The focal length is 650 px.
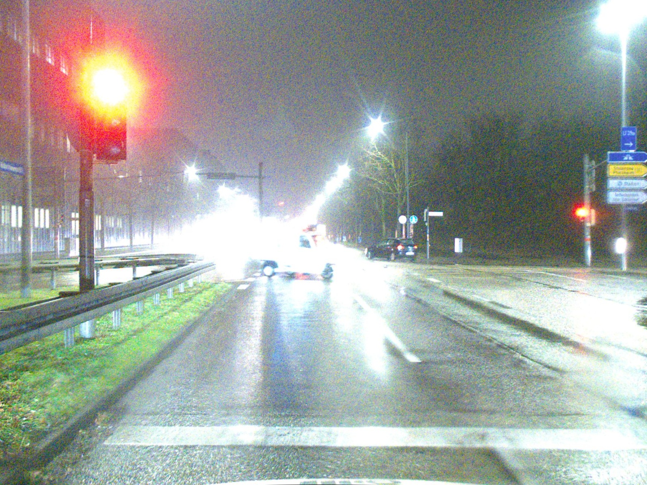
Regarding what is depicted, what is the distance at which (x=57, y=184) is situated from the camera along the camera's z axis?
147 ft

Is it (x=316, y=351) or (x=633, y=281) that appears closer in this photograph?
(x=316, y=351)

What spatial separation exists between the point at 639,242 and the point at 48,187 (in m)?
41.9

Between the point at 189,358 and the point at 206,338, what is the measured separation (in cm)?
164

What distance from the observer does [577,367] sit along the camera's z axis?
7.92 metres

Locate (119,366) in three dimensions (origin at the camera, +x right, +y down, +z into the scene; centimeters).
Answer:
(-212, 123, 676)

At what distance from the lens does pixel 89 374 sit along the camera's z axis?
6216mm

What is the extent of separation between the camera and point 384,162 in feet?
191

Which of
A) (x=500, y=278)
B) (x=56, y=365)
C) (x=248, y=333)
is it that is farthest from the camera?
(x=500, y=278)

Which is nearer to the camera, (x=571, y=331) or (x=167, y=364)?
(x=167, y=364)

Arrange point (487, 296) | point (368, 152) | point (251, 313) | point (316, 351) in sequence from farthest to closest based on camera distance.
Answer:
point (368, 152), point (487, 296), point (251, 313), point (316, 351)

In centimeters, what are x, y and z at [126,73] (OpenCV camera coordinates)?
(-260, -212, 857)

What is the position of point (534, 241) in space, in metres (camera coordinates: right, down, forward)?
(16.63, -0.04, 51.54)

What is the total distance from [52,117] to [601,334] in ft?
204

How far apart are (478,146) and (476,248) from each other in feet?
54.1

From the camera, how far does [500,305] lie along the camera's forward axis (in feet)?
48.5

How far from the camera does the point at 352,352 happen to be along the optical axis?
8996 millimetres

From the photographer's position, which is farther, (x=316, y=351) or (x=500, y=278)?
(x=500, y=278)

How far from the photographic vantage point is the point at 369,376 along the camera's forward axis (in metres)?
7.36

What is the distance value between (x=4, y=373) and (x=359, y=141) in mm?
54013

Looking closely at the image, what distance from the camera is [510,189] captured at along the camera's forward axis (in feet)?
211

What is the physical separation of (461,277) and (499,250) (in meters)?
31.4

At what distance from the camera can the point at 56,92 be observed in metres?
64.4
